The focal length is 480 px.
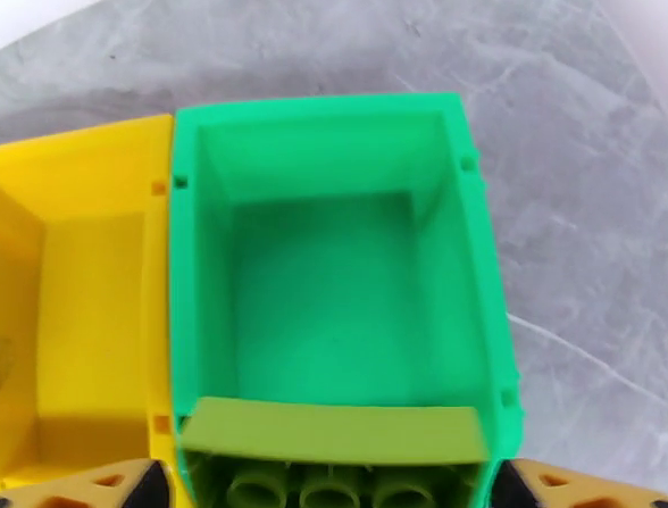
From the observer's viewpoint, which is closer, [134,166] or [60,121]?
[134,166]

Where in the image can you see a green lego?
(337, 459)

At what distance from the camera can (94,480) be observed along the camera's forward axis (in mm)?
76

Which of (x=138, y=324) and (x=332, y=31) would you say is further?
(x=332, y=31)

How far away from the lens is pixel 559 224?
0.257 metres

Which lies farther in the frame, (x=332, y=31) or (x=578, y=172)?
(x=332, y=31)

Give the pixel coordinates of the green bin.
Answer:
(350, 118)

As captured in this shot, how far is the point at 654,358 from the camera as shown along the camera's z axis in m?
0.233

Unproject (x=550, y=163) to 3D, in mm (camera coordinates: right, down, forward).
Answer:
(133, -55, 268)

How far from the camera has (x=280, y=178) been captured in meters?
0.230

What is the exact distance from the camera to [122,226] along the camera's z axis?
250mm

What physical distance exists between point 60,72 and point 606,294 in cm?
39.4

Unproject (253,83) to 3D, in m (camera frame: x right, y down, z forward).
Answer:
(-0.049, -0.105, 0.282)

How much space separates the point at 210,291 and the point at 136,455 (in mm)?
106

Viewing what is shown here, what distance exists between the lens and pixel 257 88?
0.280 m

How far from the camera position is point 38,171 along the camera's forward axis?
19.5 centimetres

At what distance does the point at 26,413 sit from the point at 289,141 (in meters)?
0.198

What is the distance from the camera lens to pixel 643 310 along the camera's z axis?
24.1cm

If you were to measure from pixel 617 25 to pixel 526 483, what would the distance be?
1.479 ft
